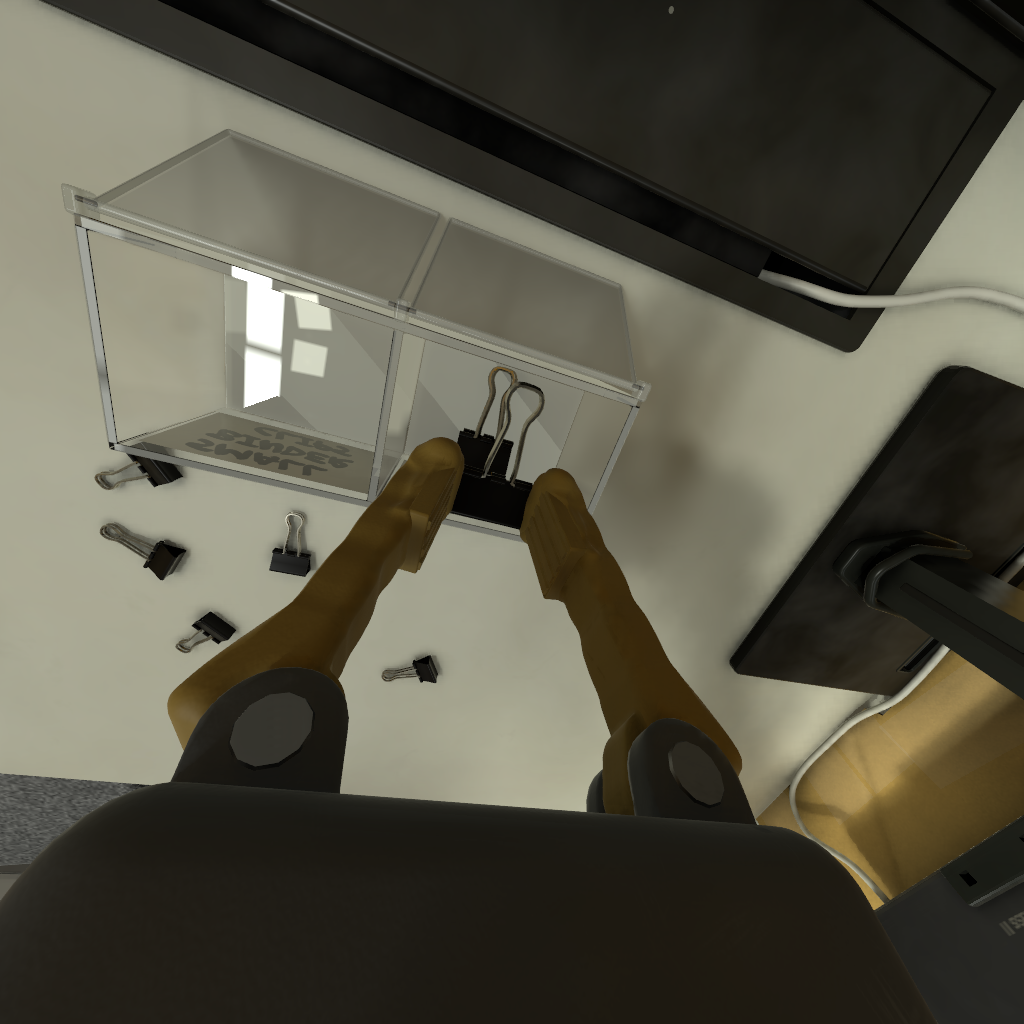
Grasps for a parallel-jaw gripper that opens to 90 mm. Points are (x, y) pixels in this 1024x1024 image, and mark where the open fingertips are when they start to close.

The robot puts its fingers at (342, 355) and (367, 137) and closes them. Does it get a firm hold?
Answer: Yes

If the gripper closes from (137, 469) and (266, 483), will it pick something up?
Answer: No

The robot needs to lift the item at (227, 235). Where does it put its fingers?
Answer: [[366, 419], [432, 411]]

